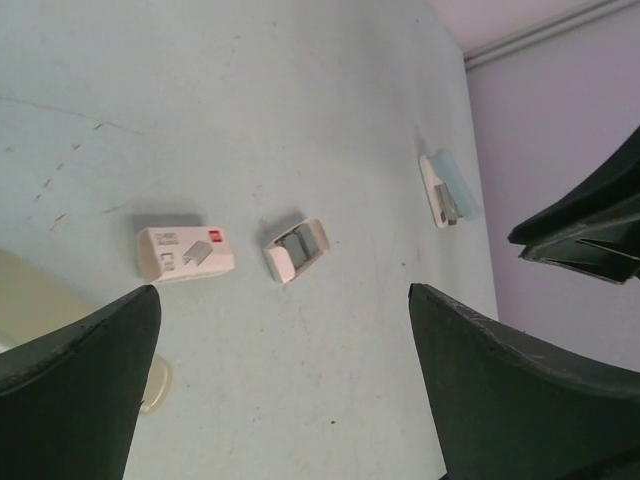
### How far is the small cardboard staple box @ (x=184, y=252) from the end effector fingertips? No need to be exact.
11 cm

